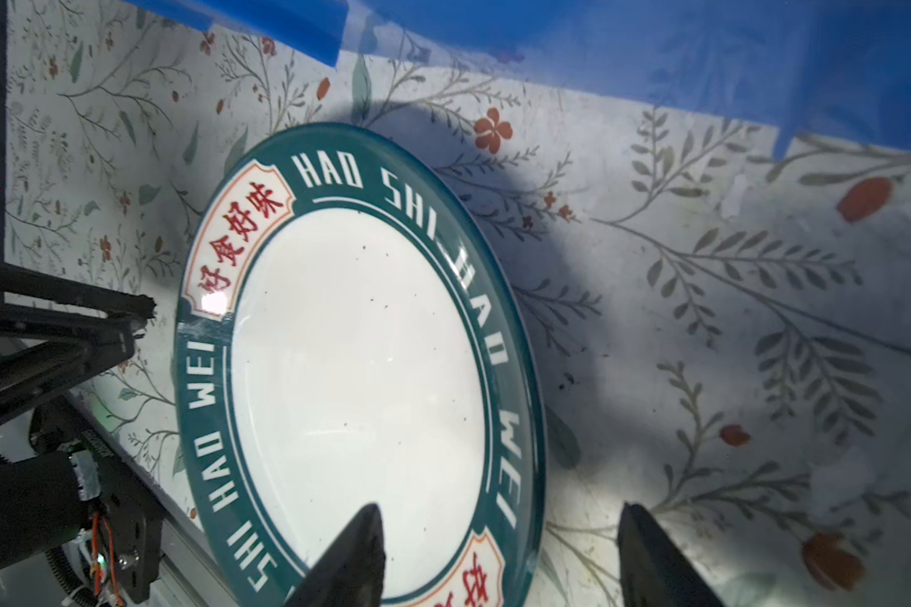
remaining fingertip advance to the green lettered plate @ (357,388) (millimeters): 74
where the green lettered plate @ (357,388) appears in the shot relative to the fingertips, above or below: above
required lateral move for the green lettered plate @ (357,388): left
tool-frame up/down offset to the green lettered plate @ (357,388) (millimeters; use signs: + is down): 23
